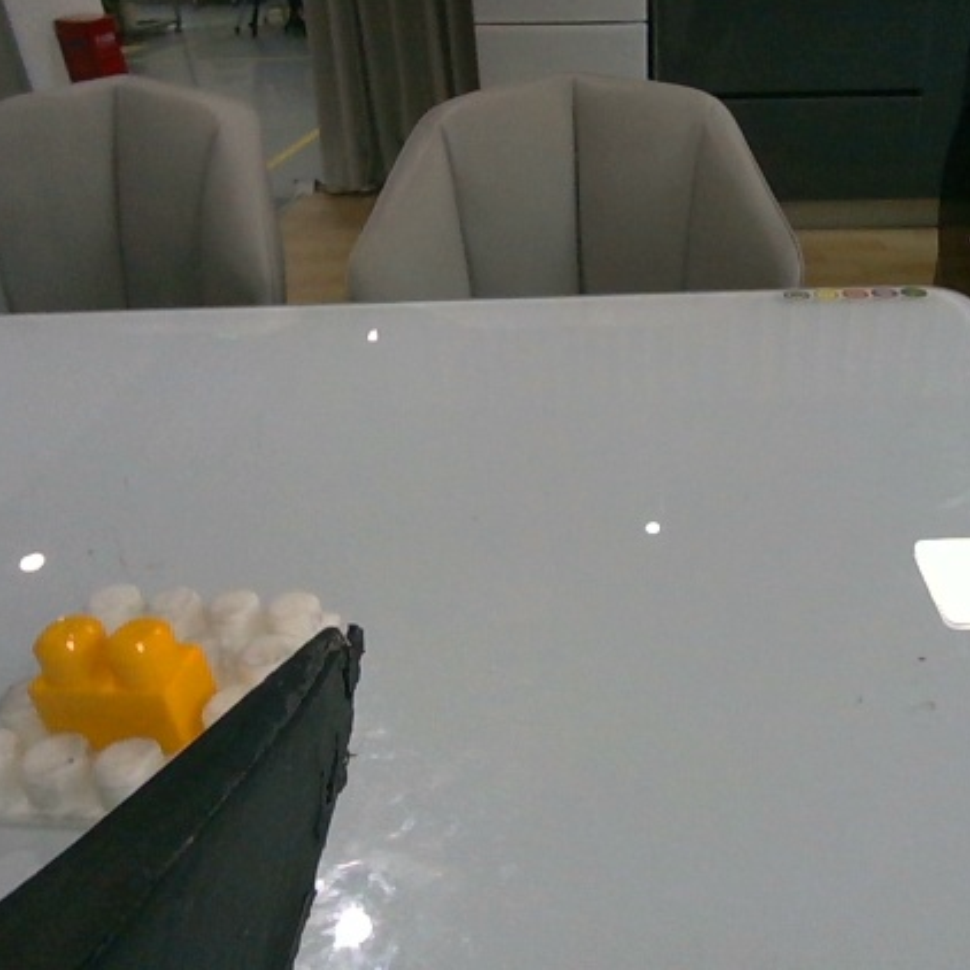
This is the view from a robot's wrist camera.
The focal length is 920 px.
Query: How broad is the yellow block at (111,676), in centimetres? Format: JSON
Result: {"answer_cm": 5.0}
